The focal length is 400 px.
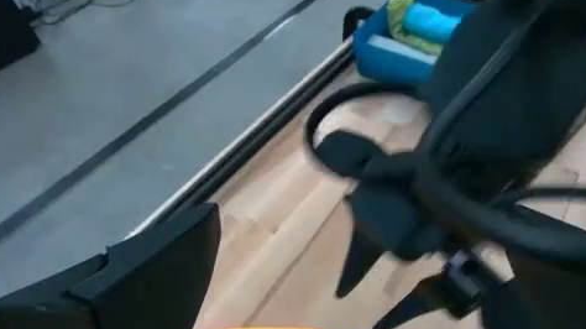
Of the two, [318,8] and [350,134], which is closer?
[350,134]

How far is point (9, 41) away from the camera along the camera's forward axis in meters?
2.199

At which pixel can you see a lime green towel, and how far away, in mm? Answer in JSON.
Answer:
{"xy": [399, 11], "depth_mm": 601}

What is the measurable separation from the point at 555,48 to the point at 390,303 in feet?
0.980

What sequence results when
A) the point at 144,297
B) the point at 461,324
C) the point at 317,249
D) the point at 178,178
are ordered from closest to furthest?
the point at 144,297 < the point at 461,324 < the point at 317,249 < the point at 178,178

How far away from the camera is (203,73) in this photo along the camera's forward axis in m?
2.030

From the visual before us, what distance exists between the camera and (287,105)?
22.08 inches

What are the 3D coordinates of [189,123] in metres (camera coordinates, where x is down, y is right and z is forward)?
(-0.184, -0.451, 1.802)

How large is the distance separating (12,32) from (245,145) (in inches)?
90.47

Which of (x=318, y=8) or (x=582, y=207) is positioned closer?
(x=582, y=207)

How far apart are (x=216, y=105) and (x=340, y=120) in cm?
138.6

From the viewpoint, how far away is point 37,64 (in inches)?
86.71

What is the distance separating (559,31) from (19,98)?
7.829 feet

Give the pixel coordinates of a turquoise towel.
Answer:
[445, 24]

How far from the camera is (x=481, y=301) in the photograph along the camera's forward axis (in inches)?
8.11

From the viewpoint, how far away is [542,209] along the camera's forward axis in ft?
1.410

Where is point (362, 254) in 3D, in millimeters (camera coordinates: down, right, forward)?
(58, 46, 258)

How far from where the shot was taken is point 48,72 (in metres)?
2.152

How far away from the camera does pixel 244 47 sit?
7.035 feet
